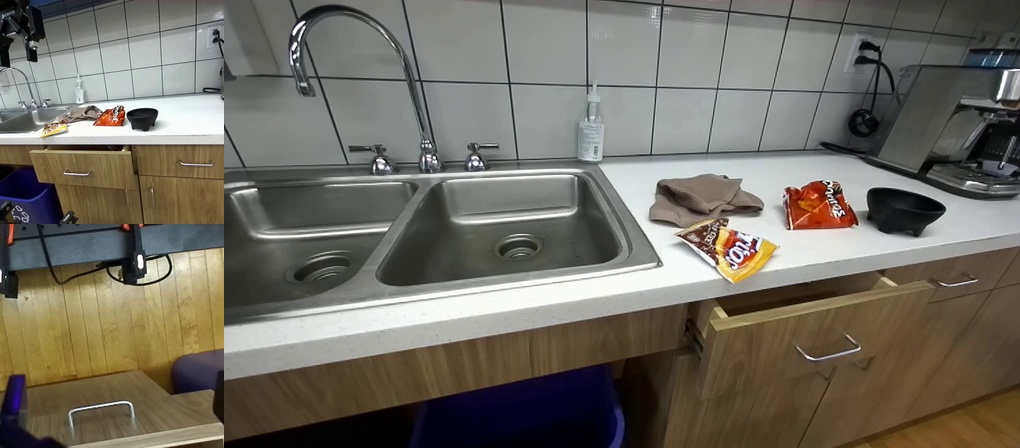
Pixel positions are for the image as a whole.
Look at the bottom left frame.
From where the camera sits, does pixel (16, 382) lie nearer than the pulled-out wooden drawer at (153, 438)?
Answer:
Yes
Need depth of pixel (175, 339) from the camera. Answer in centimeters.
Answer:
136.1 centimeters
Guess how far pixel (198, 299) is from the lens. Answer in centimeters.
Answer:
135.6 centimeters
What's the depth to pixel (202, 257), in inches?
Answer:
52.7 inches
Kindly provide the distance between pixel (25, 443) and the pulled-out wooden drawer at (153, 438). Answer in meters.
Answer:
0.472 meters
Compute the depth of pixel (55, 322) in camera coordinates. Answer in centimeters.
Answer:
127.1 centimeters
